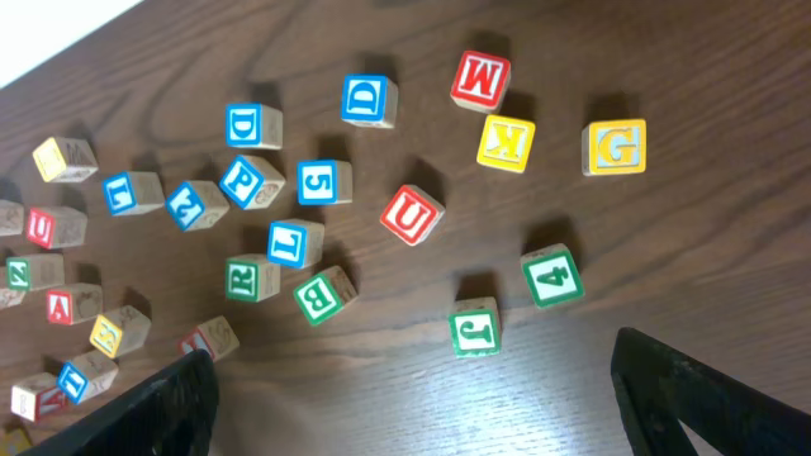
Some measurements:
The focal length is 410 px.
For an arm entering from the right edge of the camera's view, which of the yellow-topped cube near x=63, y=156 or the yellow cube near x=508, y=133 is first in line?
the yellow cube
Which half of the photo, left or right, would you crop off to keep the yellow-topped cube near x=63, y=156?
right
